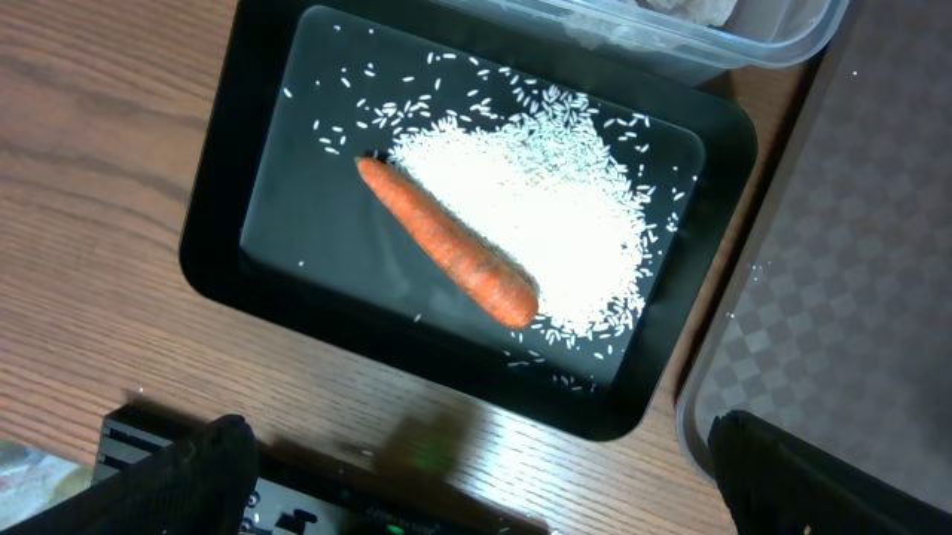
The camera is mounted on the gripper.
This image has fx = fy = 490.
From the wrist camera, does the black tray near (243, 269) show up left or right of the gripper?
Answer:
Left
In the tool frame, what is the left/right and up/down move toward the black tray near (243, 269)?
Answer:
Left by 14.9 centimetres, then down by 6.2 centimetres
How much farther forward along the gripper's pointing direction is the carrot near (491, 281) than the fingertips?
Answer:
Roughly 16.6 centimetres
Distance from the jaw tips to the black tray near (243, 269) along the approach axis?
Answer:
Roughly 20.2 centimetres
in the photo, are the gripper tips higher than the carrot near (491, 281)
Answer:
No
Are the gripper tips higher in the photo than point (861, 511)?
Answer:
Yes
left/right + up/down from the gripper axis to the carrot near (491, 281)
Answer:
Right by 0.7 centimetres, then down by 5.1 centimetres
